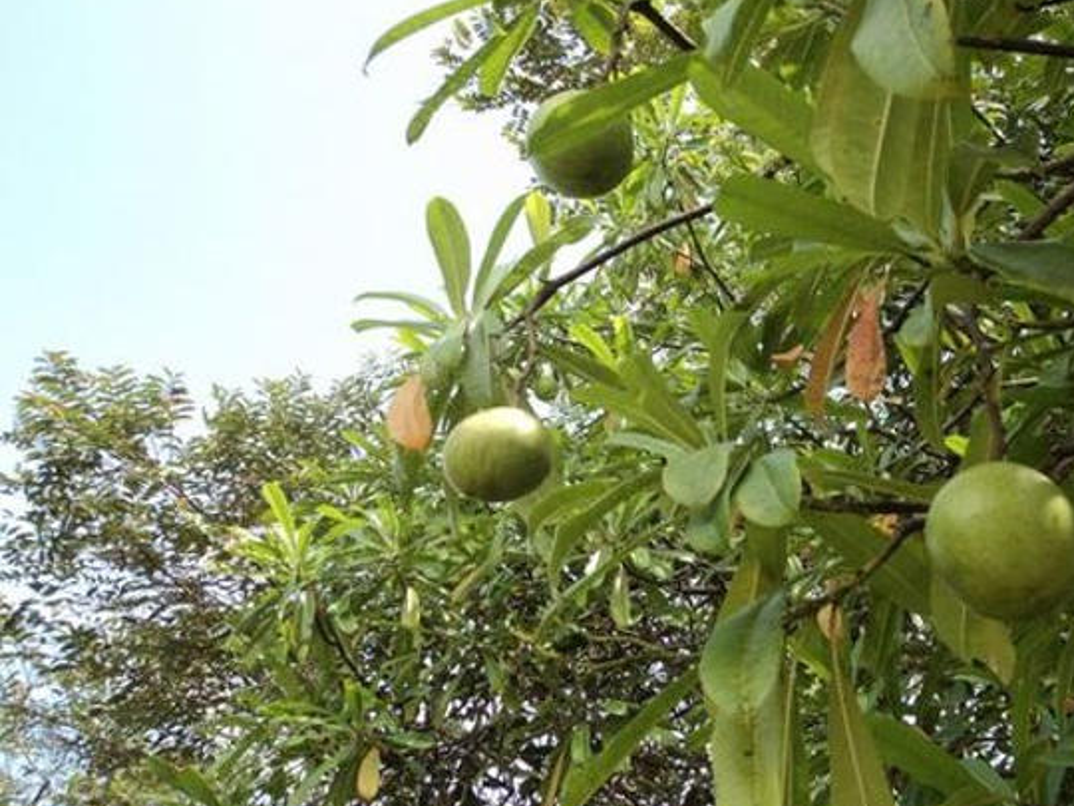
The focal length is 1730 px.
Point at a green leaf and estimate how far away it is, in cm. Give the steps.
Pixel: (880, 142)
Endpoints: (828, 54), (939, 233)
Size in pixels = √((939 − 828)² + (233 − 54)²) = 211 px
True size ≈ 10.5 cm
Depth = focal length × true size / size in pixels = 1730 × 10.5 / 211 = 86.1 cm
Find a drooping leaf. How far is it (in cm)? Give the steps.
Pixel: (800, 215)
Endpoints: (718, 194), (899, 241)
Size in pixels = √((899 − 718)² + (241 − 194)²) = 187 px
True size ≈ 10.7 cm
Depth = focal length × true size / size in pixels = 1730 × 10.7 / 187 = 99.0 cm
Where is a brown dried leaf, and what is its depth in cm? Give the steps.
Pixel: (828, 353)
Endpoints: (810, 412), (852, 283)
Size in pixels = √((852 − 810)² + (412 − 283)²) = 136 px
True size ≈ 8.8 cm
Depth = focal length × true size / size in pixels = 1730 × 8.8 / 136 = 111.9 cm
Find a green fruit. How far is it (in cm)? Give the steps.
Pixel: (1007, 540)
Endpoints: (939, 490), (1071, 592)
Size in pixels = √((1071 − 939)² + (592 − 490)²) = 167 px
True size ≈ 8.8 cm
Depth = focal length × true size / size in pixels = 1730 × 8.8 / 167 = 91.2 cm
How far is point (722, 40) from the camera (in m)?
0.86
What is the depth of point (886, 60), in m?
0.76
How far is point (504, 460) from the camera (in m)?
1.14
